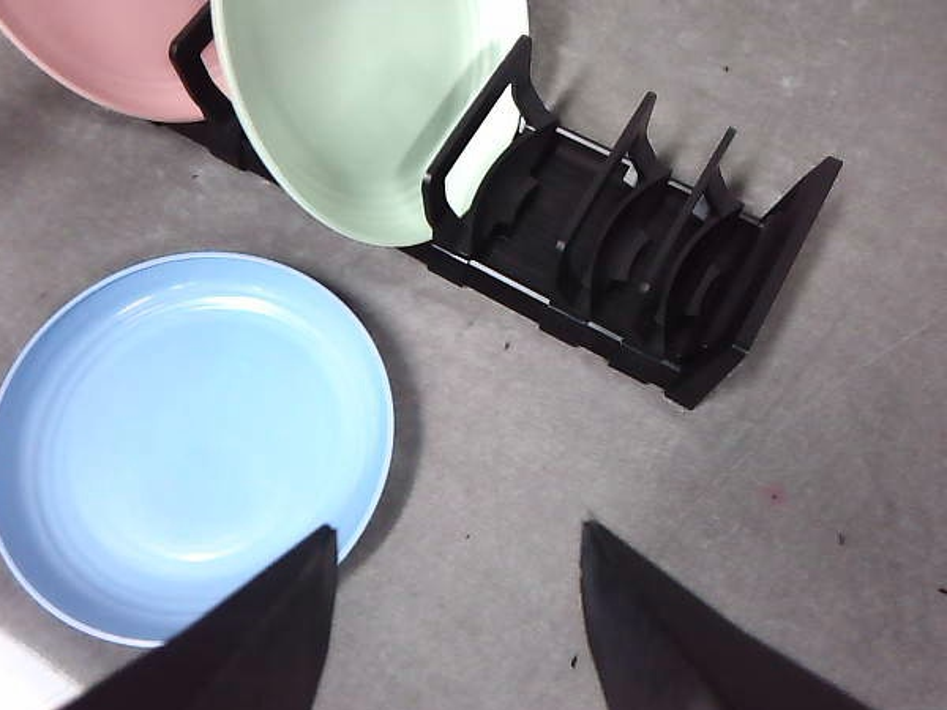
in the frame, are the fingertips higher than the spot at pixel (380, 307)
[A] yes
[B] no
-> B
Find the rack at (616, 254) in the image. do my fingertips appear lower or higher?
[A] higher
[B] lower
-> B
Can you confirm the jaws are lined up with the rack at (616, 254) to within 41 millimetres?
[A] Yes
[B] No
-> B
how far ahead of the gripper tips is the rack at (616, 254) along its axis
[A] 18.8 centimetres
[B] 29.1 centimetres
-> B
